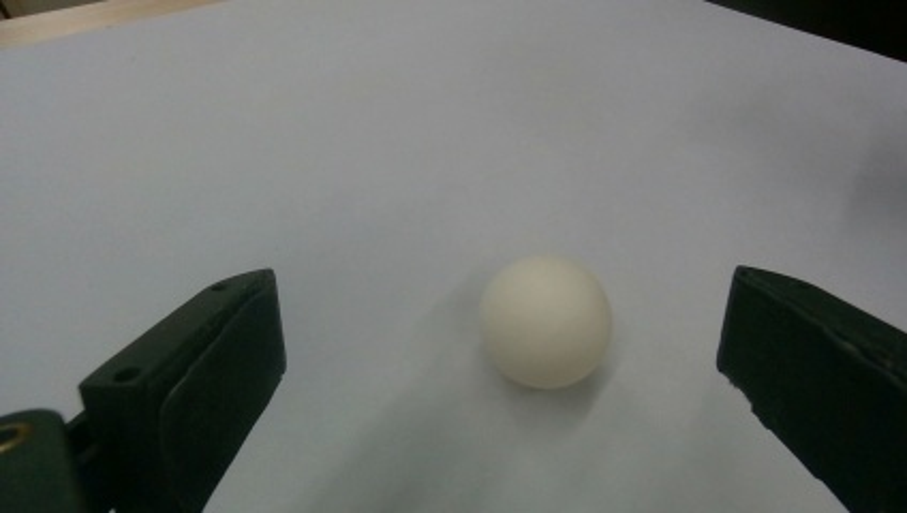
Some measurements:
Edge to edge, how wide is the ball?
0.04 m
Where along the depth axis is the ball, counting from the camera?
0.12 m
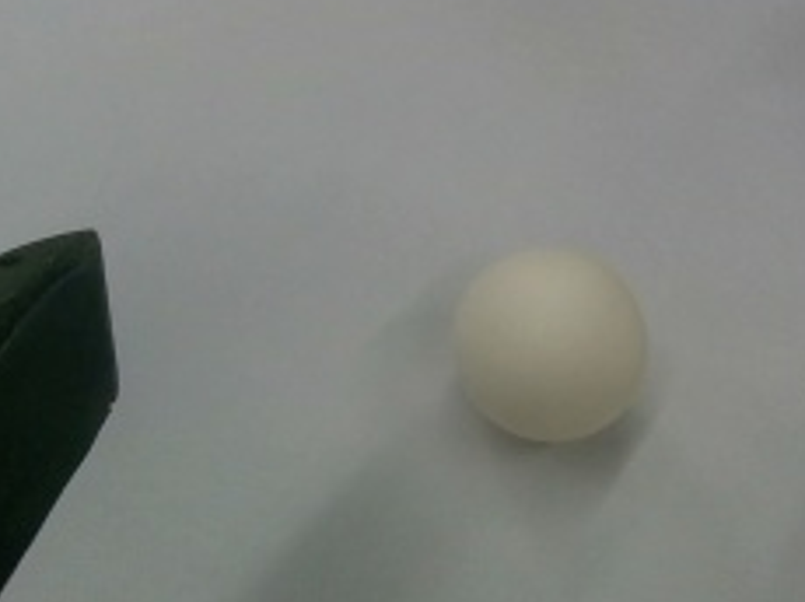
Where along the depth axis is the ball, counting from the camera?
0.14 m
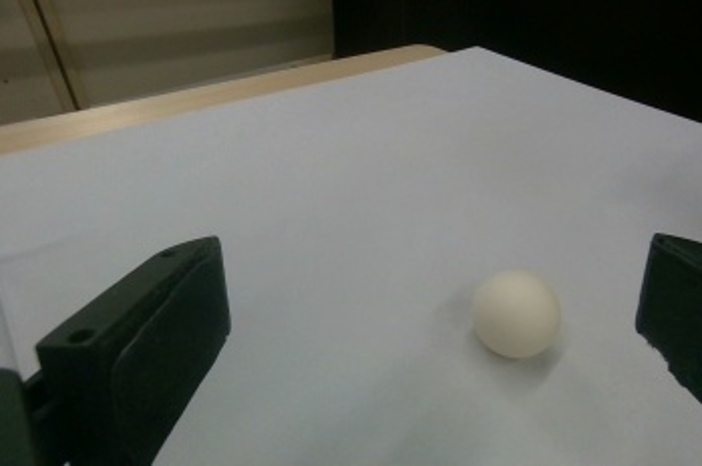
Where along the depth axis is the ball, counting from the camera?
0.18 m
